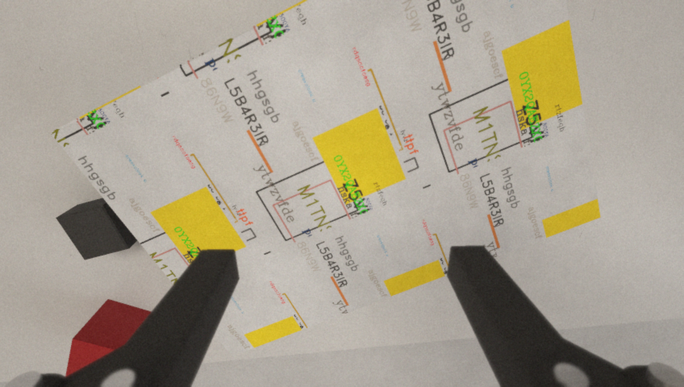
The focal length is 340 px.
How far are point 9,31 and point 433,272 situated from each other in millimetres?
266

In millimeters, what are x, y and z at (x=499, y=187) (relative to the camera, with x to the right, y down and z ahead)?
(87, -3, 186)

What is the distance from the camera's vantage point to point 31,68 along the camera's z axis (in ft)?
0.596

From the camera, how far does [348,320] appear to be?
0.846 feet

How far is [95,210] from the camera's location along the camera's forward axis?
0.636 ft

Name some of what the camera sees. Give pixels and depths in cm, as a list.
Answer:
- book (348, 151): 17.6 cm
- block (96, 229): 19.9 cm

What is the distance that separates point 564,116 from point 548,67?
27 mm

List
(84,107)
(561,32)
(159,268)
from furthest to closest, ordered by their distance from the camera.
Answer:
1. (159,268)
2. (84,107)
3. (561,32)

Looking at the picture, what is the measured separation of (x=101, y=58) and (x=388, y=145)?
0.161 m

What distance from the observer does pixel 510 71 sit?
16.2 cm

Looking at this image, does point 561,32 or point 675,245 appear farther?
point 675,245

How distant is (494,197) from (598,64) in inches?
3.80

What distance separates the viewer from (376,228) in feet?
0.636

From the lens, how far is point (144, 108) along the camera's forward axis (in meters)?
0.164

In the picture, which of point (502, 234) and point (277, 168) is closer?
point (277, 168)

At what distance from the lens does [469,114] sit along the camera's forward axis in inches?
6.69

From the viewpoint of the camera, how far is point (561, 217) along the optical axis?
0.640 ft

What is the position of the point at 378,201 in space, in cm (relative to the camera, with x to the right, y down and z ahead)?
(2.0, 0.5, 18.7)
